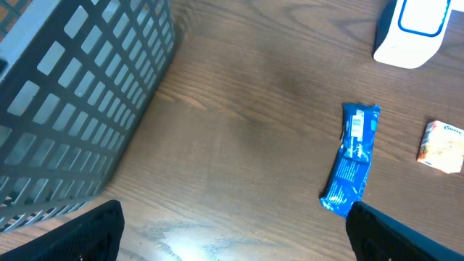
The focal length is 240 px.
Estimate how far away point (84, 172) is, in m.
0.288
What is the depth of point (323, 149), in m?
0.404
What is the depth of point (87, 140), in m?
0.265
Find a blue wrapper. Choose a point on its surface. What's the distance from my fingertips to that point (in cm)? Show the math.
Where the fingertips would meet: pixel (231, 214), depth: about 9.5 cm
Blue wrapper: pixel (353, 160), depth: about 37.6 cm
Forward = object depth - fingertip depth = 37.6 - 9.5 = 28.1 cm
Right of the fingertips: about 19.3 cm
Down from the fingertips: about 1.4 cm
Straight-line distance = sqrt(forward^2 + right^2 + down^2) = sqrt(28.1^2 + 19.3^2 + 1.4^2) = 34.1 cm
